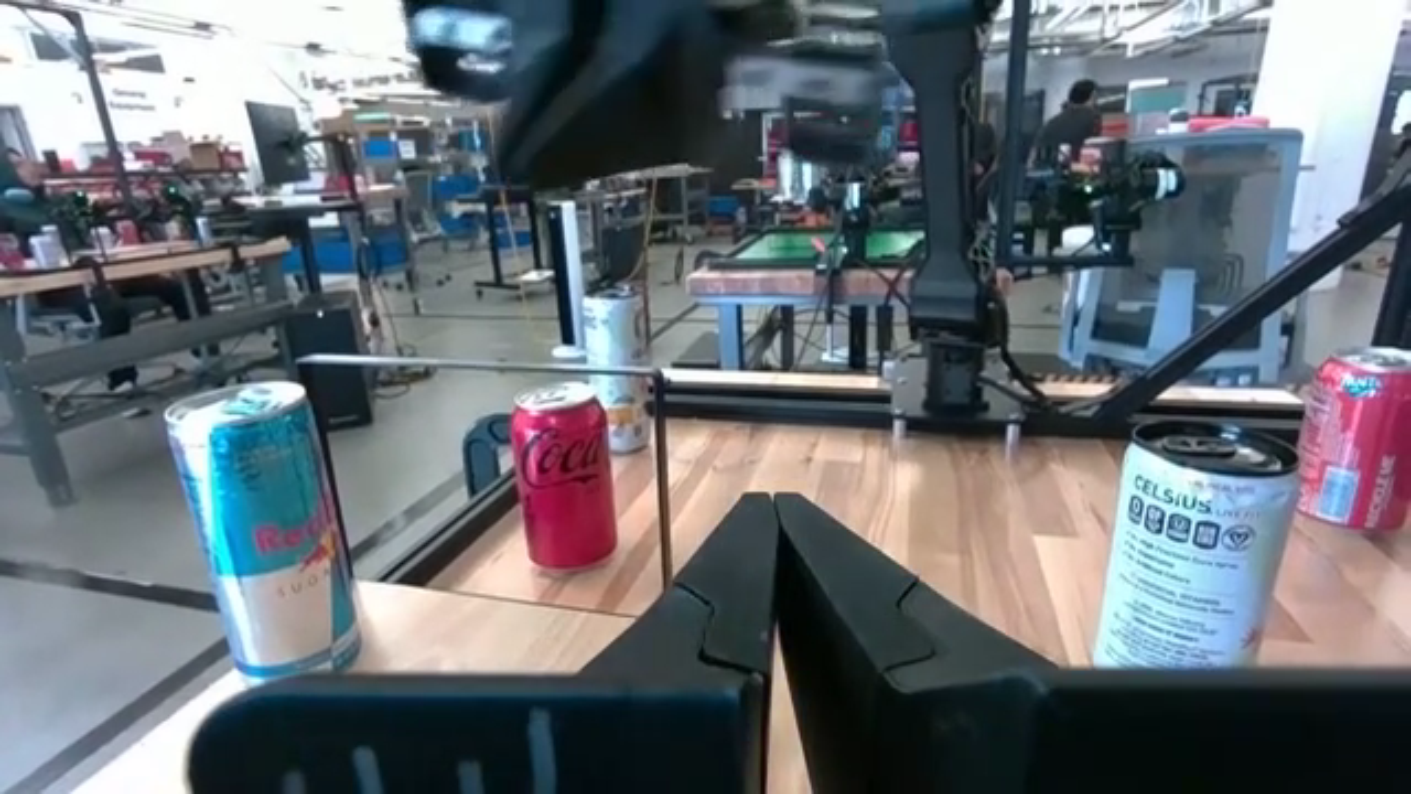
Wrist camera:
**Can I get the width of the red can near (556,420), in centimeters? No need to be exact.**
around 6cm

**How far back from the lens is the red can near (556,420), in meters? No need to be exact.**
around 0.47m

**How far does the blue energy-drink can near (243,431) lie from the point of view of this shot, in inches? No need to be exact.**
around 11in

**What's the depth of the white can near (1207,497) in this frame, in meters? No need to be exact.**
around 0.26m

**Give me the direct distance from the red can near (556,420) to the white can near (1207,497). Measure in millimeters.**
around 351mm

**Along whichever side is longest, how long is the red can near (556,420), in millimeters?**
around 127mm

